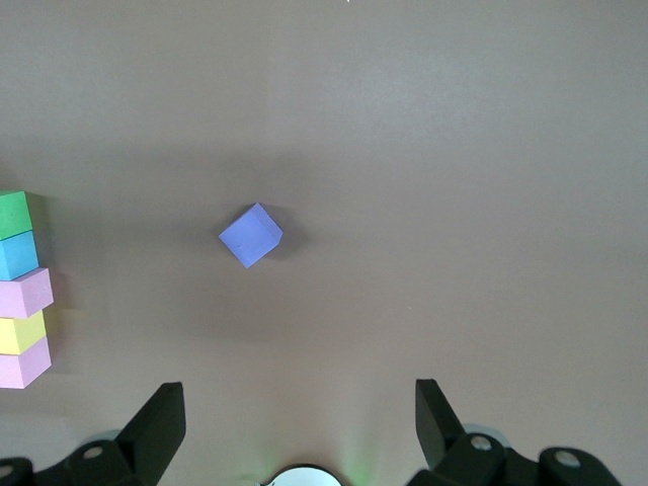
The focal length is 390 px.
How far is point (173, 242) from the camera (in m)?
0.607
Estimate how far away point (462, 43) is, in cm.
51.5
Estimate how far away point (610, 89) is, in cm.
52.8
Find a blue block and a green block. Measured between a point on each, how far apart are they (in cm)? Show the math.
Blue block: pixel (253, 235), depth: about 53.8 cm
Green block: pixel (14, 212), depth: about 56.7 cm
Gap across the image: about 35.7 cm
Depth gap = 56.7 - 53.8 = 2.9 cm
Straight-line distance = sqrt(gap across the image^2 + depth gap^2) = sqrt(35.7^2 + 2.9^2) = 35.8 cm
